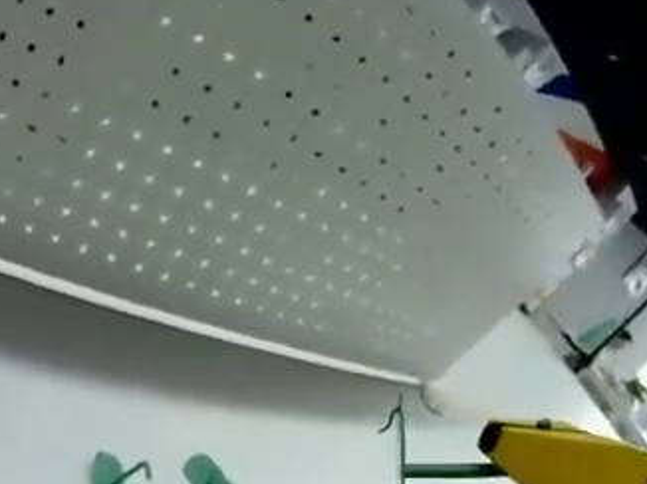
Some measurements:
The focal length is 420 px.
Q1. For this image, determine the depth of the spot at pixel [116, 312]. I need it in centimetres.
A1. Approximately 34.6 centimetres

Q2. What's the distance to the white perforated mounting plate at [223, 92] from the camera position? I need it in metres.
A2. Approximately 0.276 metres

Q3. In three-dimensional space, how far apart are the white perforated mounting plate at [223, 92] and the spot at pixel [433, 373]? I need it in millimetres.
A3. Approximately 502 millimetres

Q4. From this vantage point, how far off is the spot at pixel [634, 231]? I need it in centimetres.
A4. Approximately 436.6 centimetres

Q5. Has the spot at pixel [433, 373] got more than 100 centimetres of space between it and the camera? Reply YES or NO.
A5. NO

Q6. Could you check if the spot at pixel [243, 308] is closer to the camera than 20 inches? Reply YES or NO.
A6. YES

